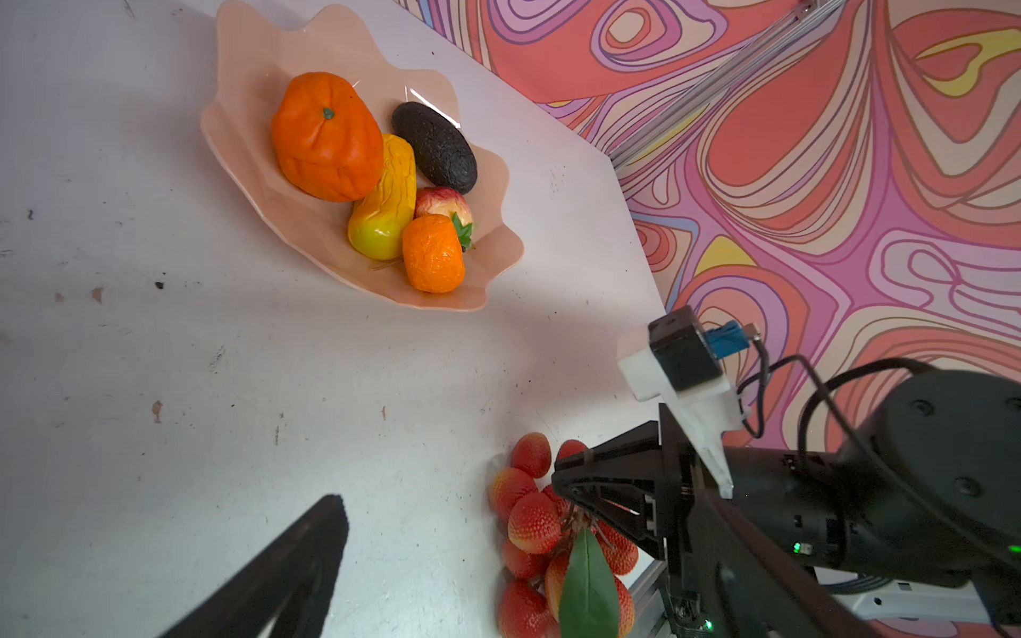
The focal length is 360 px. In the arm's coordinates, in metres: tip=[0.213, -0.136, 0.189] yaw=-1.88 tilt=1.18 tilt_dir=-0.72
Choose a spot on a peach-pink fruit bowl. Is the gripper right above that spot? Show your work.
Peach-pink fruit bowl: at (249, 83)
Where the gripper would land: (289, 536)
Gap right in the picture: about -0.109 m
Gap up in the picture: about 0.245 m
Picture right, in the arm's axes = (cos(yaw), sin(yaw)) = (cos(-1.88), sin(-1.88)) = (-0.304, -0.953)
Picture up, in the arm's axes = (-sin(yaw), cos(yaw)) = (0.953, -0.304)
Move = gap right * picture right + gap up * picture up = -0.109 * (-0.304, -0.953) + 0.245 * (0.953, -0.304) = (0.267, 0.029) m
New position = tip + move = (0.213, -0.136) + (0.267, 0.029) = (0.480, -0.107) m
Length of the move = sqrt(0.267^2 + 0.029^2) = 0.269 m
Lined up (within 0.02 m)? 0.269 >= 0.02, so no
